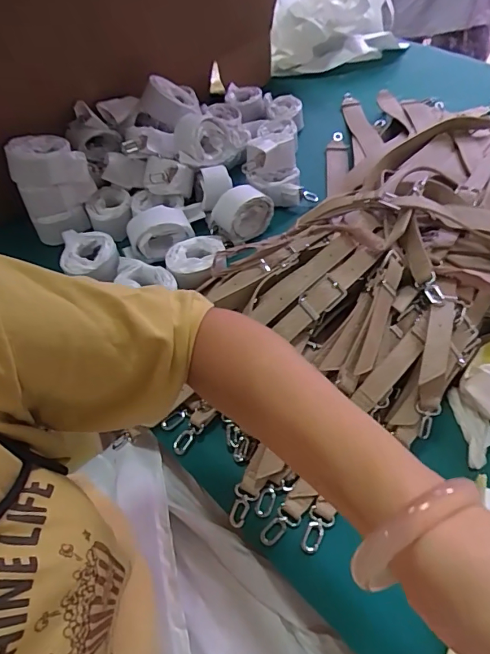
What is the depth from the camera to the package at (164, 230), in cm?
69.4
